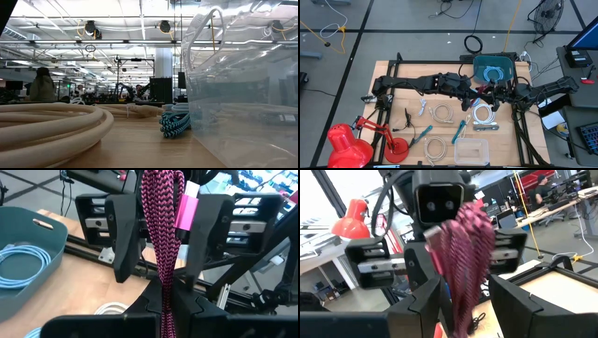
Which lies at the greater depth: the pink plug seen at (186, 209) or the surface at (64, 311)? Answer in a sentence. Of the two, the pink plug seen at (186, 209) and the surface at (64, 311), the farther is the surface at (64, 311).
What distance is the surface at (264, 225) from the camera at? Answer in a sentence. The image puts the surface at (264, 225) at a depth of 130mm.
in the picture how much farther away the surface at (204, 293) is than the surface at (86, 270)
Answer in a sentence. The front-to-back separation from the surface at (86, 270) back to the surface at (204, 293) is 99mm.
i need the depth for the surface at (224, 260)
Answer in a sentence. From where the picture was taken, the surface at (224, 260) is about 468mm away.
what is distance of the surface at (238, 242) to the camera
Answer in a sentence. The surface at (238, 242) has a depth from the camera of 152mm.
